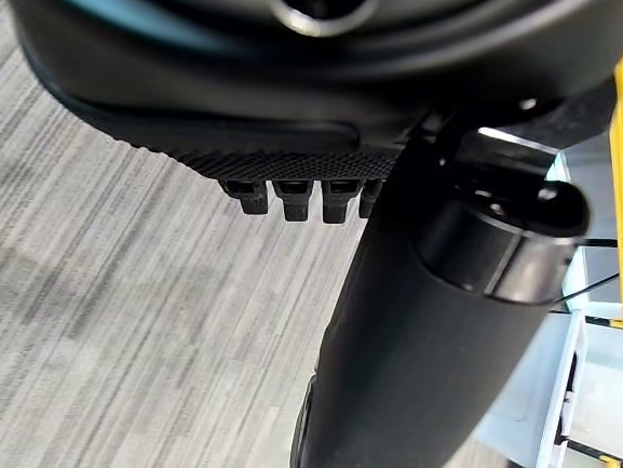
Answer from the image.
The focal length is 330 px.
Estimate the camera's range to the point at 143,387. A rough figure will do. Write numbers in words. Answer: five hundred seventy millimetres
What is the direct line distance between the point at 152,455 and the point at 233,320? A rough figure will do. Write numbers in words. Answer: two hundred sixty-nine millimetres
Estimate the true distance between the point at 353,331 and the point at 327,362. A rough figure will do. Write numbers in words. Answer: seventeen millimetres
